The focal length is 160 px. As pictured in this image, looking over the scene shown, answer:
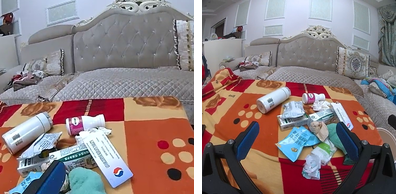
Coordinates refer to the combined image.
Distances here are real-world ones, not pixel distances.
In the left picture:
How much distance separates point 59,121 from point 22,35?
84.97 inches

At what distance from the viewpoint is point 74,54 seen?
1.847m

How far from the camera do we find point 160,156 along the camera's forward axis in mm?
315

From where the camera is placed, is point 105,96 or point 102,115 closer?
point 102,115

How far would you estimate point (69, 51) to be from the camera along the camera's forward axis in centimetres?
185.3

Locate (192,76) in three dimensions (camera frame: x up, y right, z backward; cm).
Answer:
(18.3, 73.7, -112.6)

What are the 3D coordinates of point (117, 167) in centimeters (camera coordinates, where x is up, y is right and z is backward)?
(-12.8, 3.3, -27.5)

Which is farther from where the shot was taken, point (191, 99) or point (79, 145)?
point (191, 99)

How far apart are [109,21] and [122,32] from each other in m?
0.207

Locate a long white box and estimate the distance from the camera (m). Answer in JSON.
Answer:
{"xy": [106, 158], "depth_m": 0.285}

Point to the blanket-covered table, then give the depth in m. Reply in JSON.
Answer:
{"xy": [157, 140], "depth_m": 0.372}

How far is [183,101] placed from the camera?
100.8 cm

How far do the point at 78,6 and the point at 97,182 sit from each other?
80.07 inches

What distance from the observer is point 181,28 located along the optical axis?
4.119 feet

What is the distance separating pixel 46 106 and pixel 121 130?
411 mm

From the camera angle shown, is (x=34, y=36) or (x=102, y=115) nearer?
(x=102, y=115)

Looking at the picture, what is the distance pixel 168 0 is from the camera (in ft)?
4.889

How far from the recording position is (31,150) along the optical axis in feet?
1.086

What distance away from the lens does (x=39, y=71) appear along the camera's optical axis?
5.651 ft
